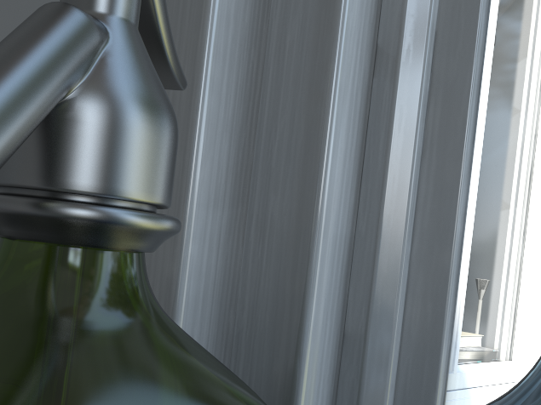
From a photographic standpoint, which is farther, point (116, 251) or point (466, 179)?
point (116, 251)

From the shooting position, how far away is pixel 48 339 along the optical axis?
137 inches

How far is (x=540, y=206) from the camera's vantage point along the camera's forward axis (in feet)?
0.88

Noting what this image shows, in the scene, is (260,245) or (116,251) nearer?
(260,245)

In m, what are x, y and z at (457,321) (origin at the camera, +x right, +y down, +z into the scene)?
(0.07, 0.04, 0.28)

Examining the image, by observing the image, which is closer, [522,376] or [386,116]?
[522,376]

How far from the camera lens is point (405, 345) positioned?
0.93 feet

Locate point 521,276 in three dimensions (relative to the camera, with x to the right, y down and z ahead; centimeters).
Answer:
(9, 3, 27)

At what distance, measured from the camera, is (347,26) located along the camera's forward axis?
28 centimetres

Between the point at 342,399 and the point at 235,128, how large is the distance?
0.11 metres

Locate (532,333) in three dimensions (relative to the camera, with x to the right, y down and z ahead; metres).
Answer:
(0.09, 0.05, 0.26)

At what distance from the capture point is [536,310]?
10.3 inches

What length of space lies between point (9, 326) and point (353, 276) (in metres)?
3.14

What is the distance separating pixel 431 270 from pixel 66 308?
19.5ft

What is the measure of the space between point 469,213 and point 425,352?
2.2 inches

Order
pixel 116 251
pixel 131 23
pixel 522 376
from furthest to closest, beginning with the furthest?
pixel 116 251 > pixel 522 376 > pixel 131 23

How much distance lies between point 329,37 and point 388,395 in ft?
0.44

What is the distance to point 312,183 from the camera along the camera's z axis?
28 cm

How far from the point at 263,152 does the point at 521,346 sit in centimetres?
12

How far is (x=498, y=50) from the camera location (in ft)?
0.93

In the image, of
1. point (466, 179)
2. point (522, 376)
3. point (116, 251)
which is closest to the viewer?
point (522, 376)

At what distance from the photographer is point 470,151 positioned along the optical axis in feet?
0.94

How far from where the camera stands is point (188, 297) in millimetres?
274
